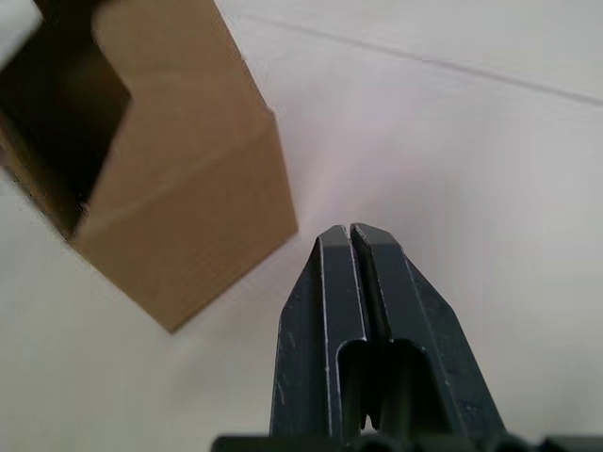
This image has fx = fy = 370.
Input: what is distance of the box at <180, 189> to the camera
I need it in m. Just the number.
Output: 0.114
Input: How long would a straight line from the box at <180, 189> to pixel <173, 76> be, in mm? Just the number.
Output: 33
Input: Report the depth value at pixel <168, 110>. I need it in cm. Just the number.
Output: 10.1
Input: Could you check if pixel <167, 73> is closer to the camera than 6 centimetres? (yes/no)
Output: No.
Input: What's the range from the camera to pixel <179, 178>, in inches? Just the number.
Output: 4.4
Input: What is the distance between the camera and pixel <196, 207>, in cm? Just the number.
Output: 12.2
